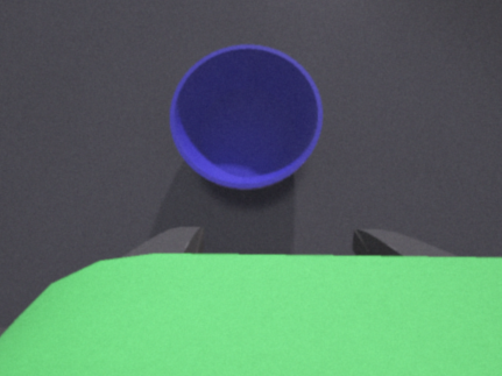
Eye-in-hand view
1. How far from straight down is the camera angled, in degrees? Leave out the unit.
12
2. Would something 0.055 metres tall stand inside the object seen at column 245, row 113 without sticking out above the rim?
No
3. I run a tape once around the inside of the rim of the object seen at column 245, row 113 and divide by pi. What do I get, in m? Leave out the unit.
0.085
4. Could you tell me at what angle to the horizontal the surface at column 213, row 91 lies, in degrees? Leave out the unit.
60
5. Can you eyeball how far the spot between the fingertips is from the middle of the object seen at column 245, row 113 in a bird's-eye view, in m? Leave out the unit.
0.084
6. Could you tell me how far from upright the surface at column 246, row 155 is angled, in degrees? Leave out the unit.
90
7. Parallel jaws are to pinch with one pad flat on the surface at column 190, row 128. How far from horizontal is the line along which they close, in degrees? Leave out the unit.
26
